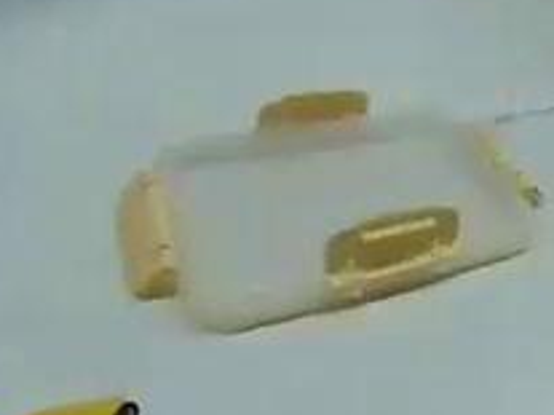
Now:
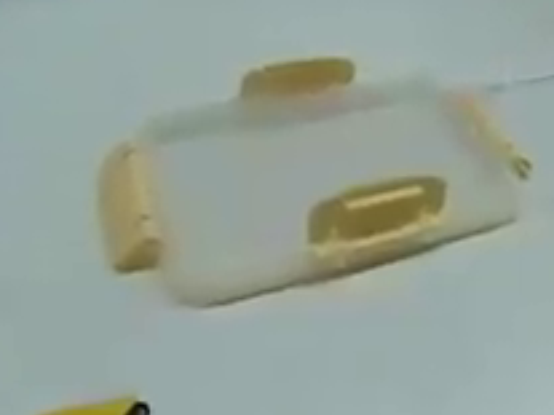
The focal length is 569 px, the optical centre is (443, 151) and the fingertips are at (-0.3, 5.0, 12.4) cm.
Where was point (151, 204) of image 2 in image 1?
[170, 234]
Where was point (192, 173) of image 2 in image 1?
[210, 203]
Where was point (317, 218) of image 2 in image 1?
[333, 248]
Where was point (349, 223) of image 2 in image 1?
[364, 254]
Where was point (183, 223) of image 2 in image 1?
[201, 252]
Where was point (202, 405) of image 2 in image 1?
out of view
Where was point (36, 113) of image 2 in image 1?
[53, 140]
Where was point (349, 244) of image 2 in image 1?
[364, 275]
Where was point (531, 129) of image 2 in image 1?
[541, 159]
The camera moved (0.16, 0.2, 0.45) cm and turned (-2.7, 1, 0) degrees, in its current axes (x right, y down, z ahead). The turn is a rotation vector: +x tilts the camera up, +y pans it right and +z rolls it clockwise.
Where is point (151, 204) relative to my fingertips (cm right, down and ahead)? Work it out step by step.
Match in image 1: (170, 234)
Lens distortion: too large to triangulate
Estimated depth: about 21.5 cm
Right of the camera: about -12.2 cm
Down from the camera: about 2.2 cm
Offset = (right, down, depth) - fingertips = (-12.2, 2.2, 21.5) - (-0.3, 5.0, 12.4) = (-11.9, -2.8, 9.1) cm
Is that point where the fingertips would close? no
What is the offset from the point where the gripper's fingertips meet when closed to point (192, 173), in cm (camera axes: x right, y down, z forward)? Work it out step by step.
Match in image 1: (210, 203)
Lens distortion: too large to triangulate
Estimated depth: about 24.5 cm
Right of the camera: about -11.6 cm
Down from the camera: about 1.0 cm
Offset = (right, down, depth) - fingertips = (-11.6, 1.0, 24.5) - (-0.3, 5.0, 12.4) = (-11.3, -4.0, 12.1) cm
Is that point where the fingertips would close? no
